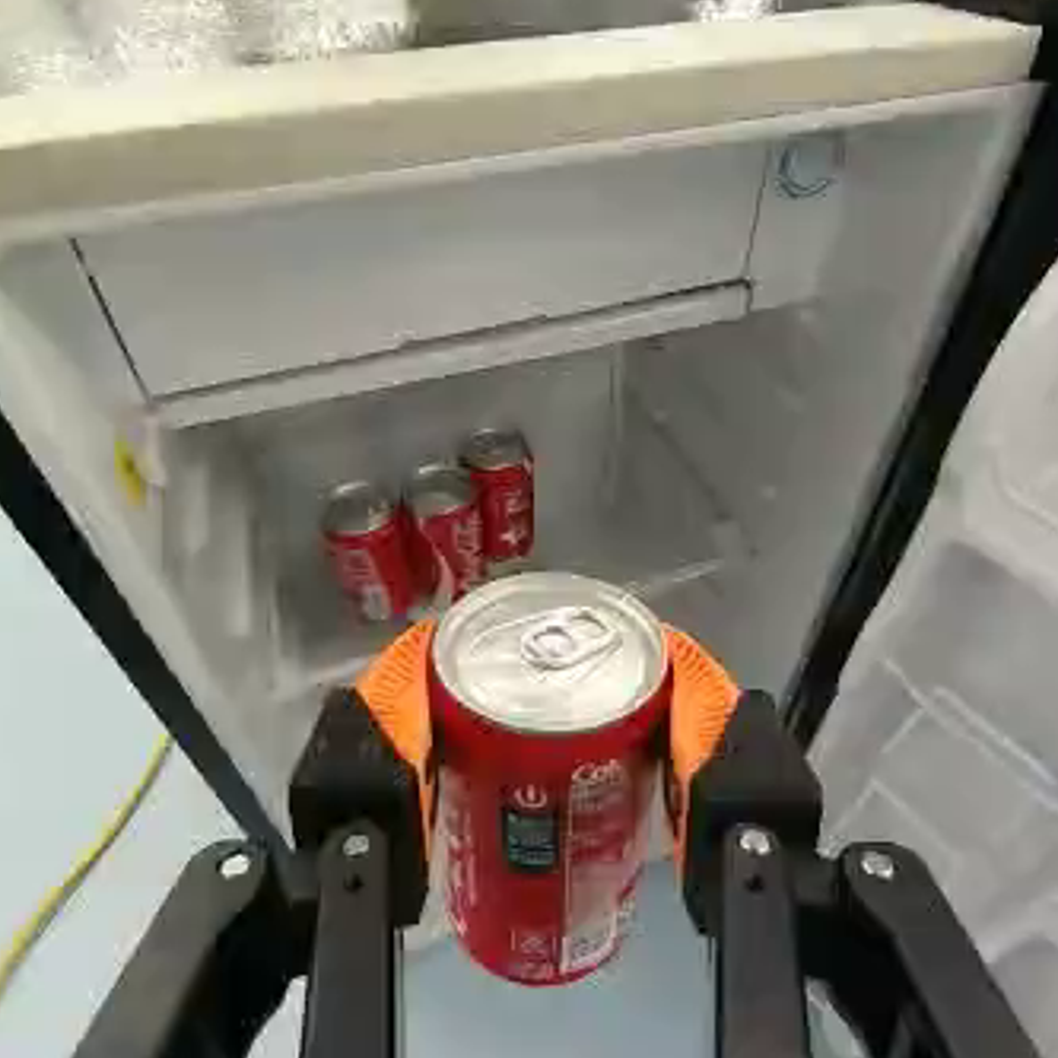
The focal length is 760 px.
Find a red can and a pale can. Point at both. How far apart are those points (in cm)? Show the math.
Red can: pixel (363, 519), depth ≈ 53.0 cm
Pale can: pixel (497, 455), depth ≈ 57.6 cm
Difference across the image ≈ 10.3 cm
Depth difference = 57.6 − 53.0 = 4.6 cm
Total distance = √(difference across the image² + depth difference²) = √(10.3² + 4.6²) = 11.3 cm
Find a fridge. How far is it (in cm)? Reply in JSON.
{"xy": [1046, 386], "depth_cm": 31.1}
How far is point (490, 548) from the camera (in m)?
0.608
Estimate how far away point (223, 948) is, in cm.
11.0
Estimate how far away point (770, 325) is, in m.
0.521
